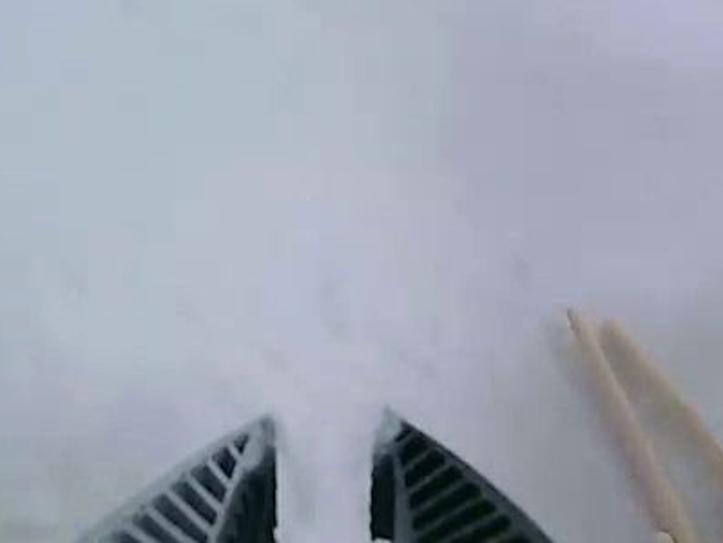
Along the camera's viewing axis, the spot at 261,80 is 11 in out.
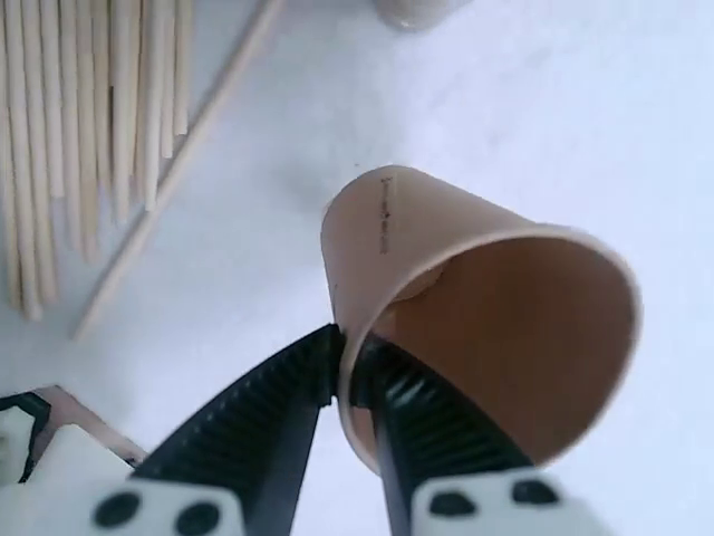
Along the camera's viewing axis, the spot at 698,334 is 13 in out.
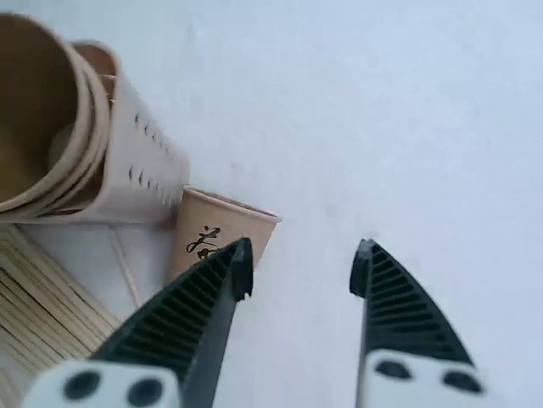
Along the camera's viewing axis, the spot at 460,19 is 13 in out.
